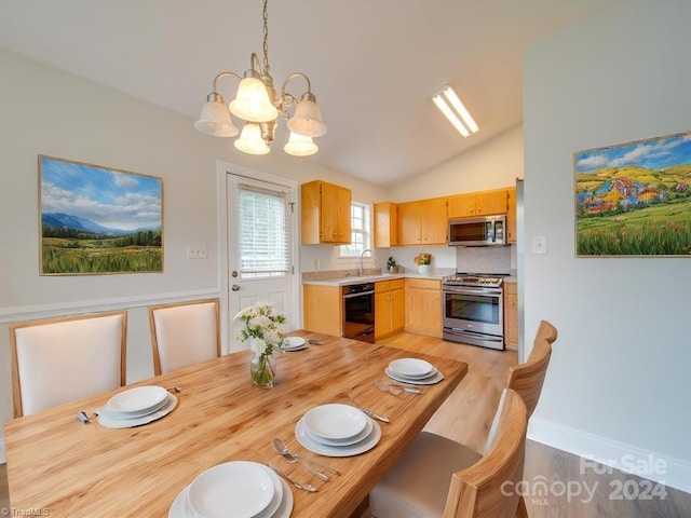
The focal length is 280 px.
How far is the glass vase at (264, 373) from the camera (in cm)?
115.9
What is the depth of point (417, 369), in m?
1.243
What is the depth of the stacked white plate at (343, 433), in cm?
83.5
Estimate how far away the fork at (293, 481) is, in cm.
65.6
